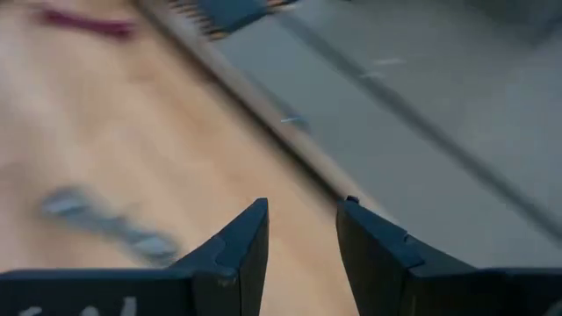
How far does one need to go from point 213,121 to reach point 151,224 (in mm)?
153

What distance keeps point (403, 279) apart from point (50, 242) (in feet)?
1.22

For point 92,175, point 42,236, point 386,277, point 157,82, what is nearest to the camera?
point 386,277

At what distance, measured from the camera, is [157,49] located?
0.45 metres

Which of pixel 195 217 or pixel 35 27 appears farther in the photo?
pixel 35 27

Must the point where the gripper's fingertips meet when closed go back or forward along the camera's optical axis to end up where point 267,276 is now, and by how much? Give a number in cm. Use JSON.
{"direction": "forward", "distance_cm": 19.2}

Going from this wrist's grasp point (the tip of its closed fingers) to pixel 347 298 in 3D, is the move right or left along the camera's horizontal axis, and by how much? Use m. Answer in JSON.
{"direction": "right", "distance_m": 0.061}

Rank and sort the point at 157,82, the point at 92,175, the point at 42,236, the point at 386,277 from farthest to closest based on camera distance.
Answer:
the point at 157,82
the point at 92,175
the point at 42,236
the point at 386,277

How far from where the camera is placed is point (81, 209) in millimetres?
323

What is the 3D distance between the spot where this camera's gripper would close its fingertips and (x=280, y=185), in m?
0.24

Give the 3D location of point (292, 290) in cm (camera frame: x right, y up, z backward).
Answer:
(1.5, -13.7, -29.6)

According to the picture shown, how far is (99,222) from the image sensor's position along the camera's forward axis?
0.32 m

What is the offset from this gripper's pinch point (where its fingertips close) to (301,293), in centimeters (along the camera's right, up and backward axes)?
(1.3, -12.1, -18.6)

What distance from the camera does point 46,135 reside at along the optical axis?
36.5 cm

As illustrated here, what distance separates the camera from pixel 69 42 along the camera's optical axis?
0.44m

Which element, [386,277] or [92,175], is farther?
[92,175]

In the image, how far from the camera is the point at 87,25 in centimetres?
45.6

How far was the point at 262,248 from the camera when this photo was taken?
8.3cm

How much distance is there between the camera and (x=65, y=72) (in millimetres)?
416

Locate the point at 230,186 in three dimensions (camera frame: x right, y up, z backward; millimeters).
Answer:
(-59, -33, -347)

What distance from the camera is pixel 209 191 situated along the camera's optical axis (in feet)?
1.12

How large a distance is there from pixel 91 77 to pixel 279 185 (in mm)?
320

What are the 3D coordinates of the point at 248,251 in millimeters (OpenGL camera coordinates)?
(-7, -21, -65)

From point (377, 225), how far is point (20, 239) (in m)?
0.39

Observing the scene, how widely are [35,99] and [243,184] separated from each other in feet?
1.04

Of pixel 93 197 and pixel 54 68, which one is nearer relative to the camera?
pixel 93 197

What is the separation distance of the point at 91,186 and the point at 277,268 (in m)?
0.24
